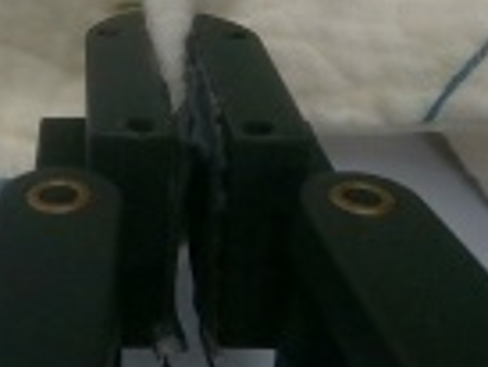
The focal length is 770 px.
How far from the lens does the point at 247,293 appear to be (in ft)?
0.274

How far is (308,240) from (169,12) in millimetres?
39

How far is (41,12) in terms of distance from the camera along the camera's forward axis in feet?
0.325

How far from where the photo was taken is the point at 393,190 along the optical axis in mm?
78

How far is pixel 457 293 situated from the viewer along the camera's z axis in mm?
66

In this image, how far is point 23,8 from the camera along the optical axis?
0.098 metres

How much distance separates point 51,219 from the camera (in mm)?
70

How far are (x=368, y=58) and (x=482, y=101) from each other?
15 millimetres

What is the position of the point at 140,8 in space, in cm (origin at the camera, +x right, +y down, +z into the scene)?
(-1.4, -2.4, 10.2)

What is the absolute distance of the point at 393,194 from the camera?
0.078 metres

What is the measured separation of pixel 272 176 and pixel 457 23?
0.117 feet

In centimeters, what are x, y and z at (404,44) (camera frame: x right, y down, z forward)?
(2.0, -1.8, 10.0)

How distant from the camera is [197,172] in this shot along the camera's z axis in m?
0.088

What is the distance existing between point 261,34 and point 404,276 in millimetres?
46

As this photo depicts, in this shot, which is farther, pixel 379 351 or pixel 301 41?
pixel 301 41

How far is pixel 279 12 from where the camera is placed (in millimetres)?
103

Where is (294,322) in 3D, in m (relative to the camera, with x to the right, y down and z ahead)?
(0.005, 0.014, 0.083)

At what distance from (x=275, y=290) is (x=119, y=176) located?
20 mm
